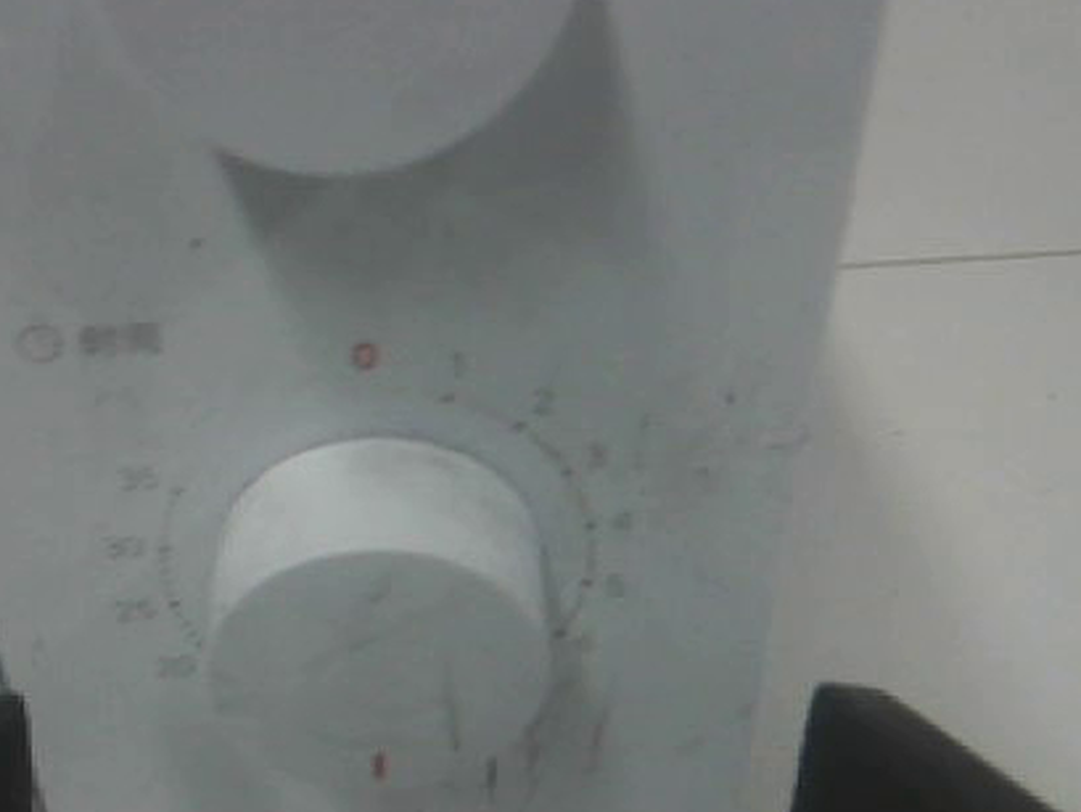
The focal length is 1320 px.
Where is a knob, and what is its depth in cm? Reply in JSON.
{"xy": [379, 591], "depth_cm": 13.0}
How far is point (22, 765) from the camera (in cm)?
11.6
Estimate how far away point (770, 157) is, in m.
0.123
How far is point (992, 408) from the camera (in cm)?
35.8
